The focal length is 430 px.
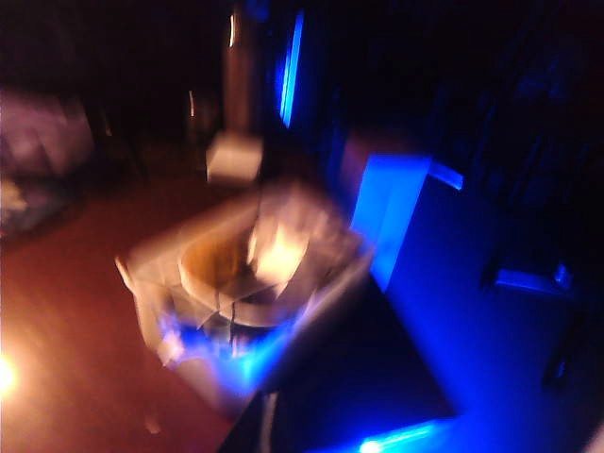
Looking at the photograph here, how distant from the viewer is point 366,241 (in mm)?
423

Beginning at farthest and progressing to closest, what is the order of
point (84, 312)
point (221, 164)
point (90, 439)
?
point (221, 164)
point (84, 312)
point (90, 439)

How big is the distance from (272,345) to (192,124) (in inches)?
20.40

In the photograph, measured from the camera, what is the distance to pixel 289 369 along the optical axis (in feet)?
1.27

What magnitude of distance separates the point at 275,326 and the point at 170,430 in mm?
117

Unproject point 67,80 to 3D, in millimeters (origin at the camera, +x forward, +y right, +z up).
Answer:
(763, -430, 261)

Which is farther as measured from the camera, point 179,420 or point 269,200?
point 269,200

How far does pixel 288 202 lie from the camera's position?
444 mm

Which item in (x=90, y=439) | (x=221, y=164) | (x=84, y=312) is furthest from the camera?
(x=221, y=164)

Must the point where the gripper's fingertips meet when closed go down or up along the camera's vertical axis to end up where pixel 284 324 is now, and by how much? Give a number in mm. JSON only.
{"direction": "down", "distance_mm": 36}

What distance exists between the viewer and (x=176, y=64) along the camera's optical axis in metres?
0.80

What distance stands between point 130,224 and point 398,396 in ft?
1.19

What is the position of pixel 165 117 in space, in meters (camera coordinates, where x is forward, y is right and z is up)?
(0.736, -0.247, 0.189)

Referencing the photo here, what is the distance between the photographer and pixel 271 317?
13.11 inches

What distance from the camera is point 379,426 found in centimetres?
35.9

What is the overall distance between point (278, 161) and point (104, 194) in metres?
0.25

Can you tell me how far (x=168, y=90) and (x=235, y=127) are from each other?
0.589 ft

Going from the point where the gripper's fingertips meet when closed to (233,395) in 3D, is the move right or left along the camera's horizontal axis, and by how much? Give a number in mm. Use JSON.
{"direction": "left", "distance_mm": 52}

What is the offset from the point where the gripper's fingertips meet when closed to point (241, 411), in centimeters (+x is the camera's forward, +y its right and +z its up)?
(25.8, -4.7, -11.3)

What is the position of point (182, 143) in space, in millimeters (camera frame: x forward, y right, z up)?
(679, -201, 133)

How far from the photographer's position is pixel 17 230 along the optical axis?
48.8 centimetres

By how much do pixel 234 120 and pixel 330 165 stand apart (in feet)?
0.61

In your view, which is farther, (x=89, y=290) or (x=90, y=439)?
(x=89, y=290)

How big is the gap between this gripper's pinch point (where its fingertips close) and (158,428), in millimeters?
288

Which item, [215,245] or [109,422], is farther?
[215,245]

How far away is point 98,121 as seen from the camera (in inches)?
27.45

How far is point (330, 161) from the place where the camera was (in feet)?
2.58
